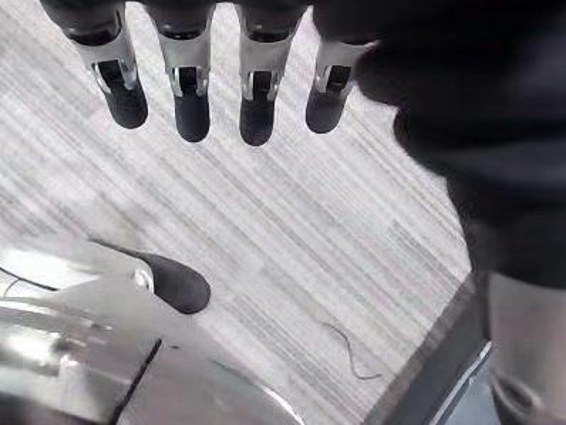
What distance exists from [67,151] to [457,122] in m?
0.55

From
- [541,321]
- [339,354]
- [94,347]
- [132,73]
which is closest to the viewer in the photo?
[541,321]

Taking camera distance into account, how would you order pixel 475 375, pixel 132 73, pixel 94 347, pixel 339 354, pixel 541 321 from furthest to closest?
pixel 339 354, pixel 475 375, pixel 132 73, pixel 94 347, pixel 541 321

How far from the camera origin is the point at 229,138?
582 millimetres

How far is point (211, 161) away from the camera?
572 millimetres

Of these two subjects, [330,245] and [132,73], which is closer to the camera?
[132,73]

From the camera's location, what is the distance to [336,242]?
0.61 meters

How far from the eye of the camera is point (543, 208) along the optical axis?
0.216ft

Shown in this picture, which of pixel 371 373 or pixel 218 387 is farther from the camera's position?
pixel 371 373

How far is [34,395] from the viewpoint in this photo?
0.10 m

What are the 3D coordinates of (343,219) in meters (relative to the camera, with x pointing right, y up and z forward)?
(0.083, -0.010, 0.613)

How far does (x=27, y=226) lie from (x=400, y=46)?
1.802 feet

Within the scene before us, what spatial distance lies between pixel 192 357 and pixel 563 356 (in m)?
0.10

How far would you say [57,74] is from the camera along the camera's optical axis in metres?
0.53

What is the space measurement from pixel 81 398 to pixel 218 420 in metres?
0.04

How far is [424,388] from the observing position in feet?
1.86

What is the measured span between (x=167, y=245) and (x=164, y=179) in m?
0.09

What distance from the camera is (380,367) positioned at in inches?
23.88

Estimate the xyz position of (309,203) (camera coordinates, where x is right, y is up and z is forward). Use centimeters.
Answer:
(3.6, 1.1, 60.3)

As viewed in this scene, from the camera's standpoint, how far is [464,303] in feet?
2.12

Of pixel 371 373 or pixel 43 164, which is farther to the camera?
pixel 371 373

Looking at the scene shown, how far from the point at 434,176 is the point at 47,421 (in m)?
0.63

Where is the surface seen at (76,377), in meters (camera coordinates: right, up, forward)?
(-0.053, -0.042, 0.105)
